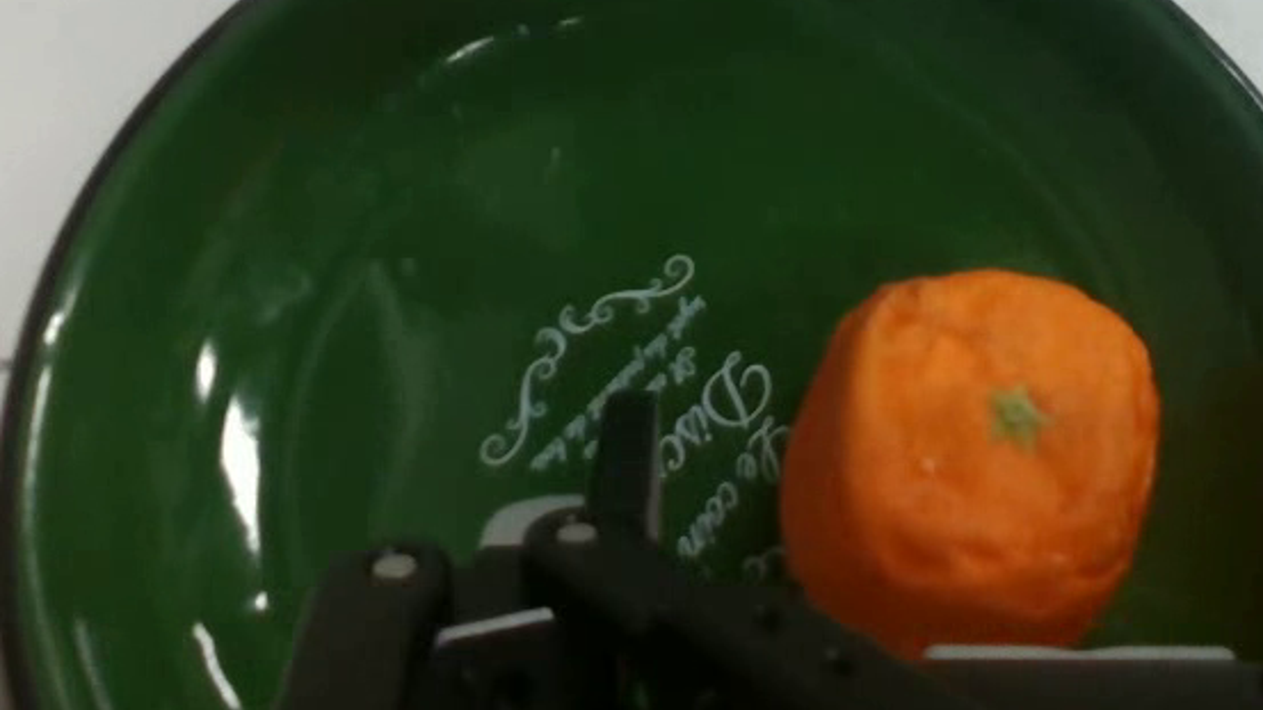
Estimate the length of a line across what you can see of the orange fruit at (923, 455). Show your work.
True size ≈ 5.4 cm
Edge pixels: (796, 427), (1144, 504)
Size in the image = √((1144 − 796)² + (504 − 427)²) = 356 px
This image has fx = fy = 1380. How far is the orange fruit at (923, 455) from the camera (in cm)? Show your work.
Distance = focal length × true size / size in the image = 1380 × 5.4 / 356 = 20.9 cm
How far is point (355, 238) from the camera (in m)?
0.260
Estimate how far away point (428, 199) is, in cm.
26.5
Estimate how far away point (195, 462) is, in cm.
23.8
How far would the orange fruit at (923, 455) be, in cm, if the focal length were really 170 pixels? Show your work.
Distance = focal length × true size / size in the image = 170 × 5.4 / 356 = 2.6 cm
